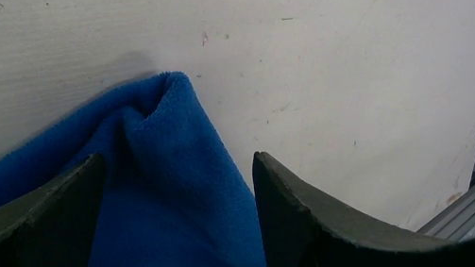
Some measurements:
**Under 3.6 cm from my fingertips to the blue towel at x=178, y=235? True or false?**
false

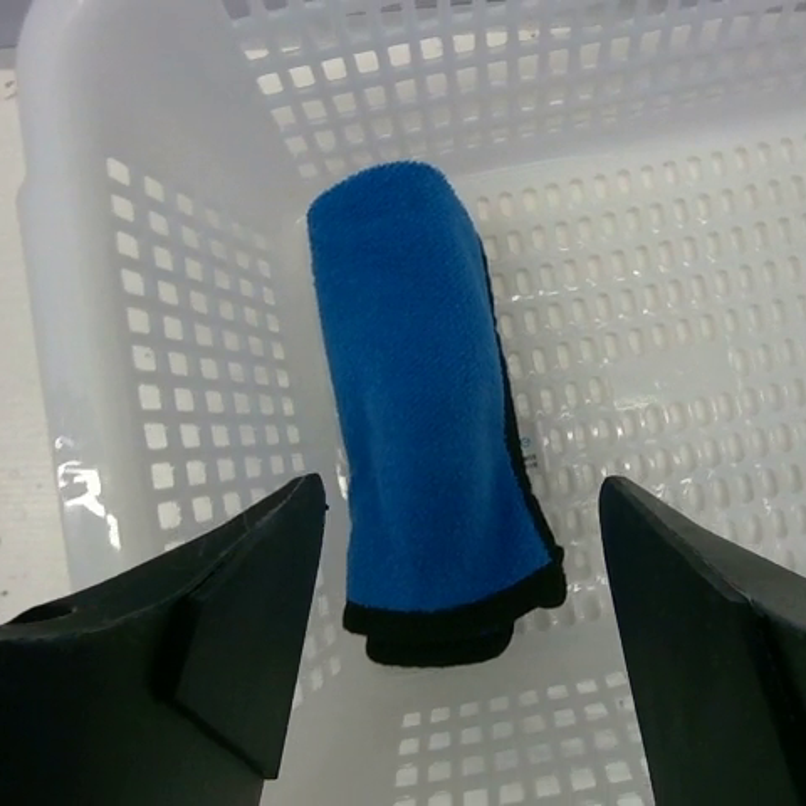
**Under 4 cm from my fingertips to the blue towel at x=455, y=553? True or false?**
false

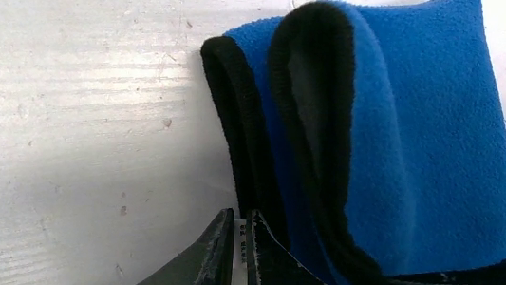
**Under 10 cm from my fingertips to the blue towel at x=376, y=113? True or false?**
true

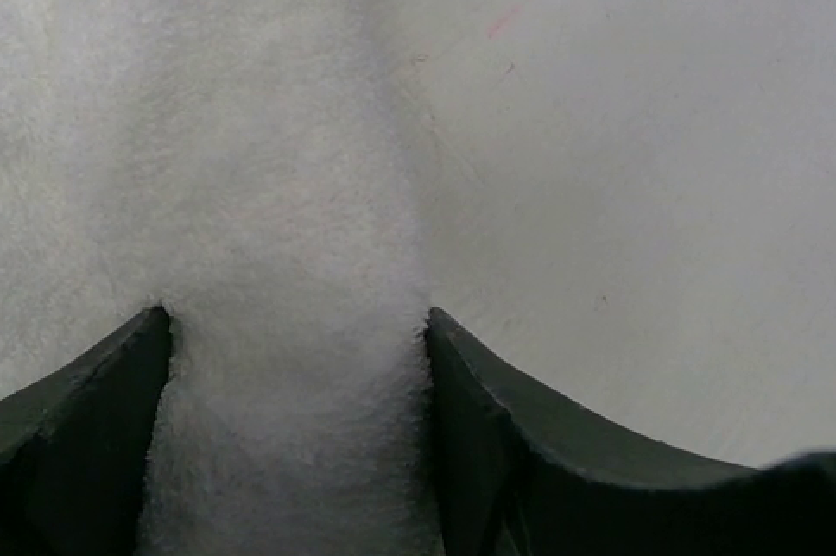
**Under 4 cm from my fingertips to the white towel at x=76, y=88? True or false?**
false

